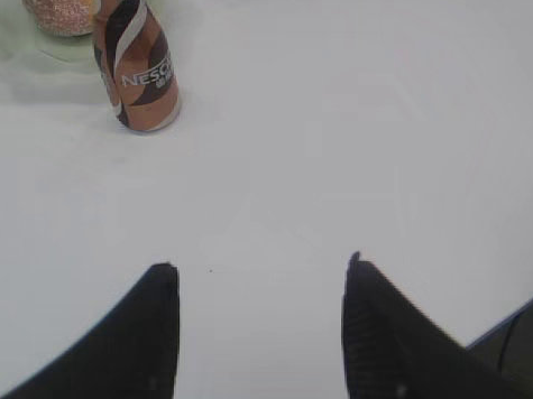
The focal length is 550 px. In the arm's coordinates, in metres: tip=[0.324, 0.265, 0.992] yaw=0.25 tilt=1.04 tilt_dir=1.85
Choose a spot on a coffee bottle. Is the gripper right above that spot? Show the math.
Coffee bottle: at (135, 45)
Where the gripper would land: below the picture
Gap right in the picture: about -0.096 m
Gap up in the picture: about 0.266 m
Picture right, in the arm's axes = (cos(yaw), sin(yaw)) = (cos(0.25), sin(0.25)) = (0.969, 0.247)
Picture up, in the arm's axes = (-sin(yaw), cos(yaw)) = (-0.247, 0.969)
Move = gap right * picture right + gap up * picture up = -0.096 * (0.969, 0.247) + 0.266 * (-0.247, 0.969) = (-0.159, 0.234) m
Goal = tip + move = (0.324, 0.265) + (-0.159, 0.234) = (0.165, 0.499) m
Distance to move = sqrt((-0.159)^2 + 0.234^2) = 0.283 m
Lined up (within 0.02 m)? 0.283 >= 0.02, so no
